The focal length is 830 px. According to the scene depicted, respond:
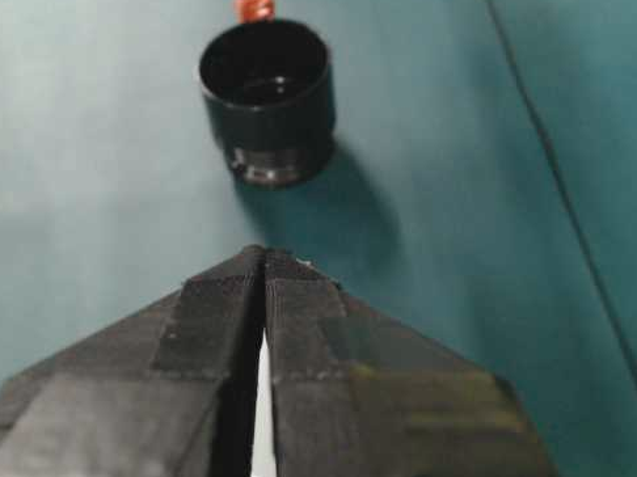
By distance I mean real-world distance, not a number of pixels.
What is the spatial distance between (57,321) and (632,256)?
296 millimetres

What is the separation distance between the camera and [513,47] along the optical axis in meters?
0.523

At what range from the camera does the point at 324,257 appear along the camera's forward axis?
432mm

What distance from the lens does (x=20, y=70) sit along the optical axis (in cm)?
55.8

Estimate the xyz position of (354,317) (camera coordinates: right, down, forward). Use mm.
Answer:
(4, 8, 86)

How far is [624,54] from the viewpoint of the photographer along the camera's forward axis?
0.510 metres

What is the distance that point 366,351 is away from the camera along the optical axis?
76mm

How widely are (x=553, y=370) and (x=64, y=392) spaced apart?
342 millimetres

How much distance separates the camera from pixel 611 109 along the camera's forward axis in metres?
0.481

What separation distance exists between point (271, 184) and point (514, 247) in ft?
0.446

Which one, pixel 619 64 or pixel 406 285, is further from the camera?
pixel 619 64

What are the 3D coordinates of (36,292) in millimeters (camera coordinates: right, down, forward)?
(-151, 29, 435)

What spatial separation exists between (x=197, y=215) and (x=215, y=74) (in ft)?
0.259

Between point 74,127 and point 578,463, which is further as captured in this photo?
point 74,127

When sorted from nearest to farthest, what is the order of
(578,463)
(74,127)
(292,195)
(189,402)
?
(189,402) < (578,463) < (292,195) < (74,127)

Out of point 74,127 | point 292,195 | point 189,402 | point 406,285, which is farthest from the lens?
point 74,127

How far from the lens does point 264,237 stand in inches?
17.47

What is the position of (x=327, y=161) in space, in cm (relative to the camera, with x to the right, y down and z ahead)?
(0.5, -4.4, 47.2)

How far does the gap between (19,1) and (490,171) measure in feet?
1.248

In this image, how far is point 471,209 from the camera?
44.3cm

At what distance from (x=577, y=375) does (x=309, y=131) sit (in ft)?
0.586

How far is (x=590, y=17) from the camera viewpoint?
535 millimetres

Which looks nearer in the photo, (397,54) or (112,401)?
(112,401)
